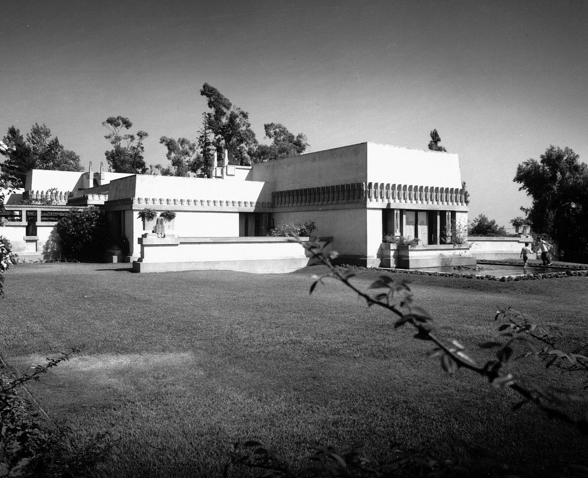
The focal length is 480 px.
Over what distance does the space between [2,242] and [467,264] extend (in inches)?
741

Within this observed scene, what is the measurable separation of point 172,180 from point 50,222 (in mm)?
5460

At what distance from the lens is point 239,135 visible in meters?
37.3

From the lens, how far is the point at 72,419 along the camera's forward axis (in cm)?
374

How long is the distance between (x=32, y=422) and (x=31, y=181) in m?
29.5

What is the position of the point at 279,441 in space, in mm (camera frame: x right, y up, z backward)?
(-97, -1388, -3342)

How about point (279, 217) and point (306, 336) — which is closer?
point (306, 336)

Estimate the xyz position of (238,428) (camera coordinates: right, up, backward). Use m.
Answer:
(-0.41, -1.39, -3.58)

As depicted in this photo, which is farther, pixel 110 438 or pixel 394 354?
pixel 394 354

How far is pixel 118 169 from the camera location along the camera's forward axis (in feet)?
141

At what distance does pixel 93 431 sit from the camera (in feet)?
11.5

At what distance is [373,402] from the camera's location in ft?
13.7

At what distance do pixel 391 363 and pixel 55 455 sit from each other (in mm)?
3463

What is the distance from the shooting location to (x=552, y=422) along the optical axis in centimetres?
380

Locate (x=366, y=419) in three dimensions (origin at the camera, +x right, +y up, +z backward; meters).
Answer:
(0.56, -1.40, -3.78)

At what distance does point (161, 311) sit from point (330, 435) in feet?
18.3

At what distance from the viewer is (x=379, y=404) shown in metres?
4.11

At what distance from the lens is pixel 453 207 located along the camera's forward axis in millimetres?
21903

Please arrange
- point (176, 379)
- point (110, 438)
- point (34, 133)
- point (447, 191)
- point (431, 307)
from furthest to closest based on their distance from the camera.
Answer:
point (34, 133)
point (447, 191)
point (431, 307)
point (176, 379)
point (110, 438)

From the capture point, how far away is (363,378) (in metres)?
4.83

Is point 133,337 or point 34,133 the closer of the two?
point 133,337

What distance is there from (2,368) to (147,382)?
5.57ft

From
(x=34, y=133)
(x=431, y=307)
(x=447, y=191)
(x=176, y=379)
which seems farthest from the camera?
(x=34, y=133)
